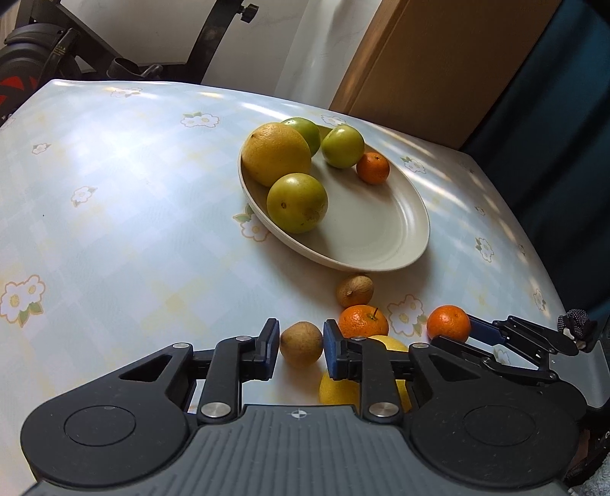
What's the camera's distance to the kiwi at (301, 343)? 5.8 inches
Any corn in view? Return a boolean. False
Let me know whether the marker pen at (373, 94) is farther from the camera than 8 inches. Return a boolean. No marker pen in view
